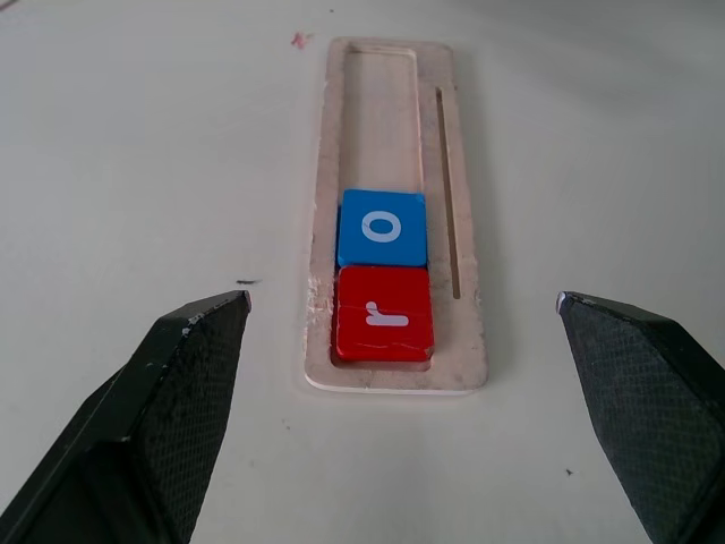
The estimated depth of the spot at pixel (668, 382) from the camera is 68 millimetres.
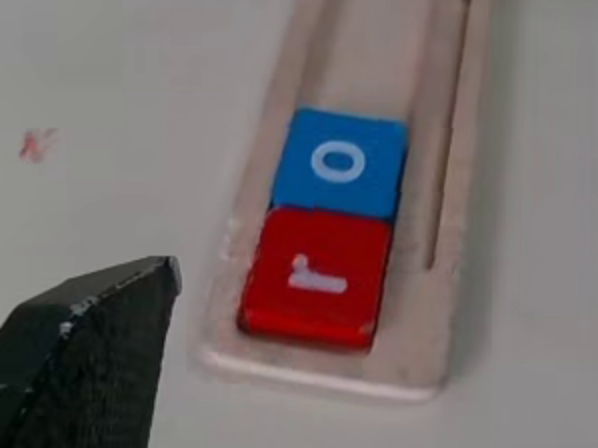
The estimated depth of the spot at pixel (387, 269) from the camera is 199 millimetres.
